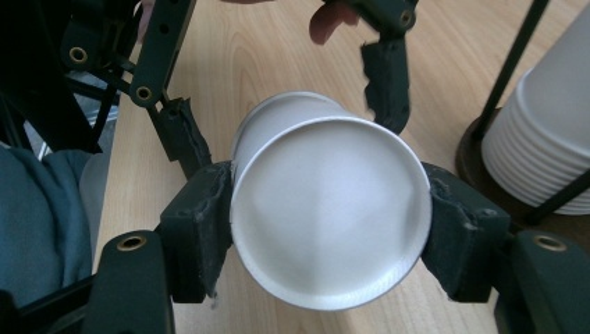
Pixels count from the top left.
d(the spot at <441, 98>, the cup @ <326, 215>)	21 centimetres
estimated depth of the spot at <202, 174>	9 centimetres
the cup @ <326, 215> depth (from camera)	8 centimetres
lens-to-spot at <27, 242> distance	20 centimetres
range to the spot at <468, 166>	20 centimetres
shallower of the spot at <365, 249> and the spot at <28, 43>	the spot at <365, 249>
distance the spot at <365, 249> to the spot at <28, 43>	39 centimetres
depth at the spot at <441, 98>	25 centimetres
